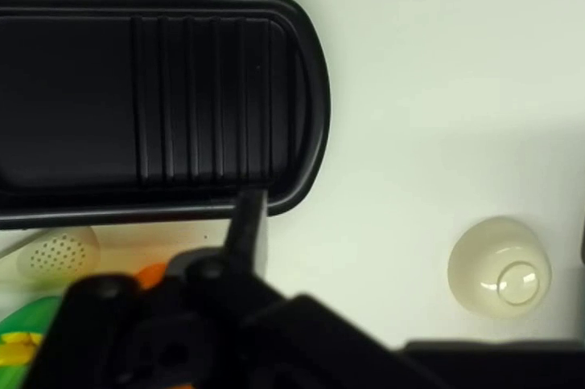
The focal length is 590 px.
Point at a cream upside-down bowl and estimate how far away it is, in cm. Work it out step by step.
Location: (500, 265)
Opposite edges: (451, 293), (542, 247)
Size in pixels = sqrt((542 - 451)**2 + (293 - 247)**2) = 102 px
Actual size ~ 7.8 cm
Distance = focal length * actual size / size in pixels = 590 * 7.8 / 102 = 45.1 cm
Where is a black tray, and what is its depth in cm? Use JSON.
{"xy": [56, 101], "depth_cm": 39.6}
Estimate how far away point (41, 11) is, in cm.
38.2
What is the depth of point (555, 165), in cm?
46.8
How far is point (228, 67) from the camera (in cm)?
41.0
